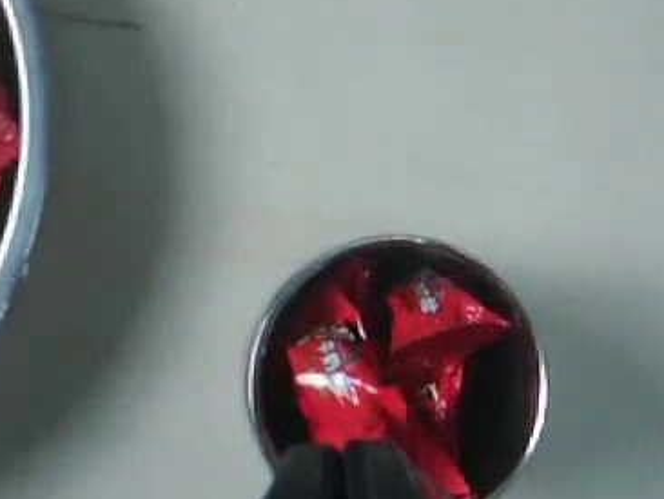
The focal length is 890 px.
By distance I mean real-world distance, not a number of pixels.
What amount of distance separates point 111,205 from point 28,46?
0.179 feet

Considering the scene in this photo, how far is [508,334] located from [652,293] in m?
0.095

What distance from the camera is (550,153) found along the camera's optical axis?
0.282 metres

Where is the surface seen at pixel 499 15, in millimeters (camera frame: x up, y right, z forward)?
(75, 54, 287)

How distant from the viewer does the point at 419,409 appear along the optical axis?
0.649 feet

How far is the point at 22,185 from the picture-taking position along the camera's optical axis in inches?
9.31

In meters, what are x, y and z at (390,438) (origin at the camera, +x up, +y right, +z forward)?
(-0.040, 0.012, 0.187)

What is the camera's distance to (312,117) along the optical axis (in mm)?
281

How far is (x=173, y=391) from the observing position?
0.270 metres

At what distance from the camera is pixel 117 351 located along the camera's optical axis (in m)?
0.271

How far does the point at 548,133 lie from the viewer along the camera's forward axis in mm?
283

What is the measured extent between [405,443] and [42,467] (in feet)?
0.425

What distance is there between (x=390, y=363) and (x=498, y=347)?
1.08 inches

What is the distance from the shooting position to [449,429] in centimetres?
20.4

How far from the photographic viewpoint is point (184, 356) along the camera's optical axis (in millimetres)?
271

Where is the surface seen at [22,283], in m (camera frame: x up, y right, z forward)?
(-0.010, -0.093, 0.272)

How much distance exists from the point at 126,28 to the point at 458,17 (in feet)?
0.344

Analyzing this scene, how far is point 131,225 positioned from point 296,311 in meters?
0.093
